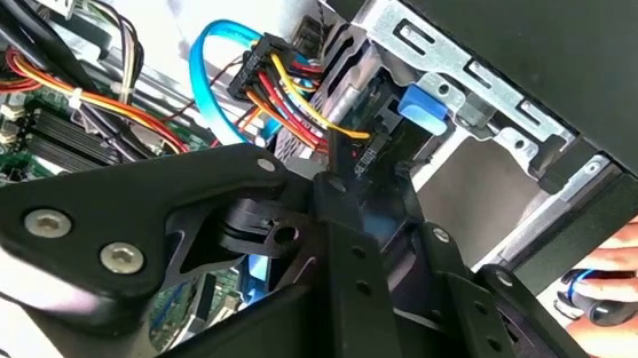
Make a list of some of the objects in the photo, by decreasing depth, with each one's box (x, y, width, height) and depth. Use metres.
- black cable bundle: [93, 0, 51, 104]; 0.236 m
- black power connector: [228, 33, 70, 68]; 0.148 m
- blue plastic latch: [399, 85, 49, 51]; 0.145 m

